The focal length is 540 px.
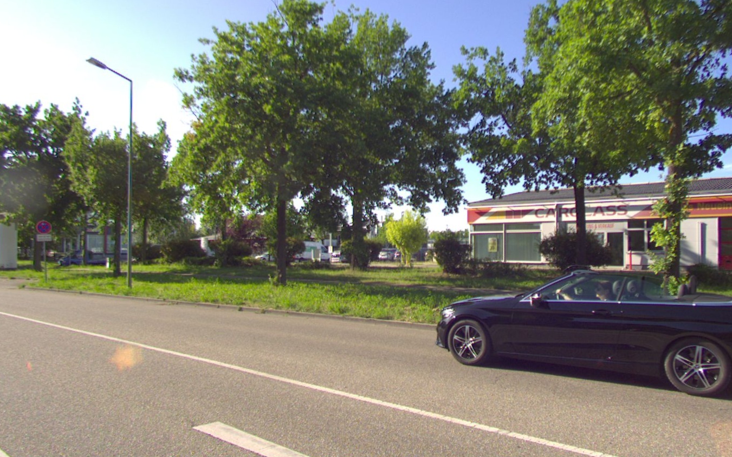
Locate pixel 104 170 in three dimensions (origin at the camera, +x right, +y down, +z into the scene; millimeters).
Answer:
(-12582, -2730, 26760)

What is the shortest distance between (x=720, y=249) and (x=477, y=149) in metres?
15.8

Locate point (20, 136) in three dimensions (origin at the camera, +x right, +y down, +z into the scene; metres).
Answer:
(-20.34, -5.29, 32.94)

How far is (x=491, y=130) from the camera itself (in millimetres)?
21372

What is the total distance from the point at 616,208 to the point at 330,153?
66.1 feet

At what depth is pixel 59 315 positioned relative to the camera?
47.4 feet

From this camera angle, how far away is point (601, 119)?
13345mm

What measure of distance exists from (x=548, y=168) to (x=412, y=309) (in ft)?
26.6

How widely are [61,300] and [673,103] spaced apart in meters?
20.6

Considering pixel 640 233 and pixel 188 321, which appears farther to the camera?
pixel 640 233

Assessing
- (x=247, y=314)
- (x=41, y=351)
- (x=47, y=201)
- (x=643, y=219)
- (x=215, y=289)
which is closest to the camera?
(x=41, y=351)

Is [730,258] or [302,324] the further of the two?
[730,258]

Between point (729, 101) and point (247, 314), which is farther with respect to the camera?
point (247, 314)

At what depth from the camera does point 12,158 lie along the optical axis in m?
36.8

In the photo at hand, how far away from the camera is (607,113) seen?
12.6 m

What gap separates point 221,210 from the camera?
764 inches

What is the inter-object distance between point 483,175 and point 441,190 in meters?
2.85

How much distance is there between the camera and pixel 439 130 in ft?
87.7

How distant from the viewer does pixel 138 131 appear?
26.7m

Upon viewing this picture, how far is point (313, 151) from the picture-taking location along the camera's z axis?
53.4 ft

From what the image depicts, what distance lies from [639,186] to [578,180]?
67.7ft

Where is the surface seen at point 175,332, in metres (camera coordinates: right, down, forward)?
(-3.81, 2.04, 11.00)

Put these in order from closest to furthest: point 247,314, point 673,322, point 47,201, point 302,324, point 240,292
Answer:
point 673,322 < point 302,324 < point 247,314 < point 240,292 < point 47,201
